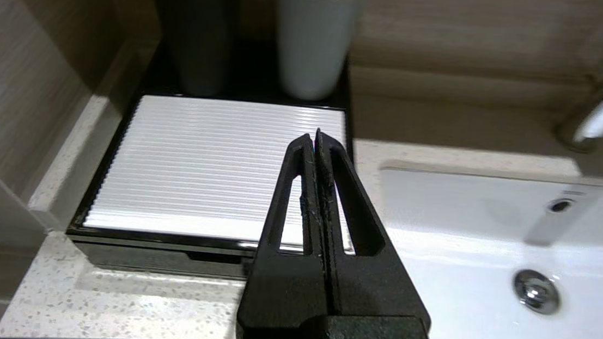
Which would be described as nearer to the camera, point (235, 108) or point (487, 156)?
point (235, 108)

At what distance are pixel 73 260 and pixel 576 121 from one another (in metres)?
0.545

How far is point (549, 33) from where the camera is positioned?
400 millimetres

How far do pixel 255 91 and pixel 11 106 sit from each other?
0.202 m

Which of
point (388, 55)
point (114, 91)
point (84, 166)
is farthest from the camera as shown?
point (388, 55)

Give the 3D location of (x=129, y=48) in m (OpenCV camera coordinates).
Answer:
(-0.211, -0.149, 0.421)

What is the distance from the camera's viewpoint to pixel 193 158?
0.295 metres

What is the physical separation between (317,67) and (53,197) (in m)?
0.257

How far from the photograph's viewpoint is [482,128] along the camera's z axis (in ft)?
1.444

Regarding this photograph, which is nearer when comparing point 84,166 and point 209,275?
point 209,275

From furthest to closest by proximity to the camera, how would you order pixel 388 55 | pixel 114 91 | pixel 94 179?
1. pixel 388 55
2. pixel 114 91
3. pixel 94 179

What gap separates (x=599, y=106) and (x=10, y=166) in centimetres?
56.2

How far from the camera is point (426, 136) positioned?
0.427 metres

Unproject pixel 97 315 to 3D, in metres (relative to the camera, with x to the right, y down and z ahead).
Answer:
(-0.163, 0.117, 0.275)

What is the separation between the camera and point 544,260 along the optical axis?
501 mm

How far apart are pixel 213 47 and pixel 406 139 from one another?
0.242 m

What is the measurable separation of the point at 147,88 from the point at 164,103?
0.091 ft

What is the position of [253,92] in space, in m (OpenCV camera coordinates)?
(-0.049, -0.077, 0.353)

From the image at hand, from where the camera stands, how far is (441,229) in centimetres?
48.6

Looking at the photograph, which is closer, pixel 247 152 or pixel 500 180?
pixel 247 152

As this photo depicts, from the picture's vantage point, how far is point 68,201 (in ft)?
1.016

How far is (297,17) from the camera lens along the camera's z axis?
0.286 meters

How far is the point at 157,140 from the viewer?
0.304 meters
